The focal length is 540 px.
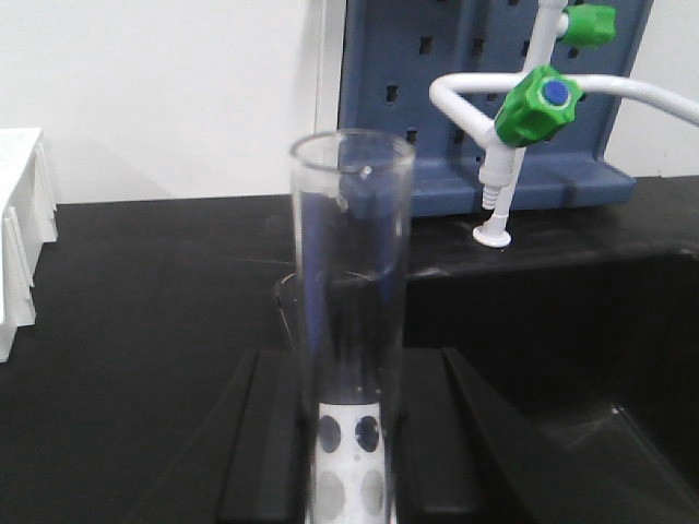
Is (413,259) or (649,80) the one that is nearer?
(413,259)

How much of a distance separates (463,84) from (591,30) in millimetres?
114

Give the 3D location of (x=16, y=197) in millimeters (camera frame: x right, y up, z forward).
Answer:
(-275, 41, 456)

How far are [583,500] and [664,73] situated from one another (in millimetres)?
815

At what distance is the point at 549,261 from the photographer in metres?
0.609

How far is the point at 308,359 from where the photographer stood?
0.319ft

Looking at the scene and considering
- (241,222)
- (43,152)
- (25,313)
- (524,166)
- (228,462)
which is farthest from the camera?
(524,166)

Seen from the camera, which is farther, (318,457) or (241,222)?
(241,222)

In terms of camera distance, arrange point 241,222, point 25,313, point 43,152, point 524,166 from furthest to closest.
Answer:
1. point 524,166
2. point 241,222
3. point 43,152
4. point 25,313

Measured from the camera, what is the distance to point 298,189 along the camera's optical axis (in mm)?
87

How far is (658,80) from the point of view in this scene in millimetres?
729

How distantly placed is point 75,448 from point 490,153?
0.363 metres

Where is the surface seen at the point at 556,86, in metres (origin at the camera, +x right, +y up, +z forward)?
(0.142, 0.109, 0.371)

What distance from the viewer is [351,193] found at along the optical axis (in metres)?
0.084

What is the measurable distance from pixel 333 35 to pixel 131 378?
1.330ft

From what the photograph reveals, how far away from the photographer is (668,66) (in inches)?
28.56

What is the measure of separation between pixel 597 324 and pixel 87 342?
56.4cm

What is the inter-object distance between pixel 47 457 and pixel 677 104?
0.594m

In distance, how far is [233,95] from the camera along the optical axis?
23.64 inches

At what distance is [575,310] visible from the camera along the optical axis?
650 millimetres

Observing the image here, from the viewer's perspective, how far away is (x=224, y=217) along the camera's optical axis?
2.150 feet

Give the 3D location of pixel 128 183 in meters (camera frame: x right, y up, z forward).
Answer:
(-0.250, 0.072, 0.621)

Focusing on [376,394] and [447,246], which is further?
[447,246]
